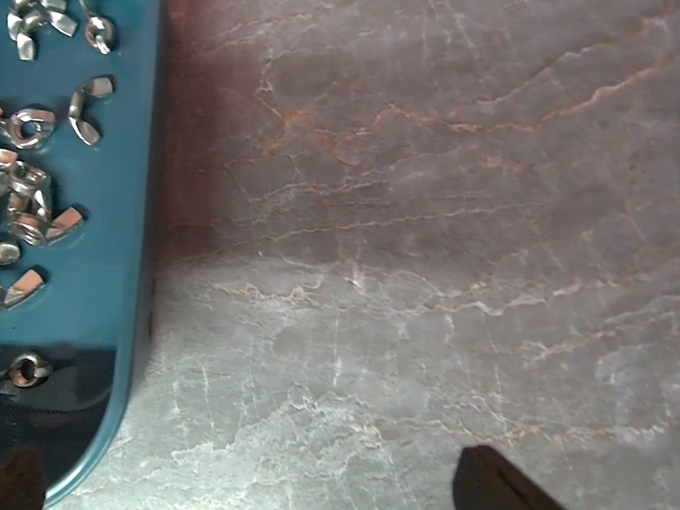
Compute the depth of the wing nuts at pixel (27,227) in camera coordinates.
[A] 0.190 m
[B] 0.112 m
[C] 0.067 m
A
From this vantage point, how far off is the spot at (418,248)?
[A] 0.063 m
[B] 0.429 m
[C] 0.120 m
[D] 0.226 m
D
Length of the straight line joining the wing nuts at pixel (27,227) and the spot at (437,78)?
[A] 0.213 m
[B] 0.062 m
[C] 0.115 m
A
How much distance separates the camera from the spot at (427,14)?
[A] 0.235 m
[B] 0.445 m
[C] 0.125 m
A
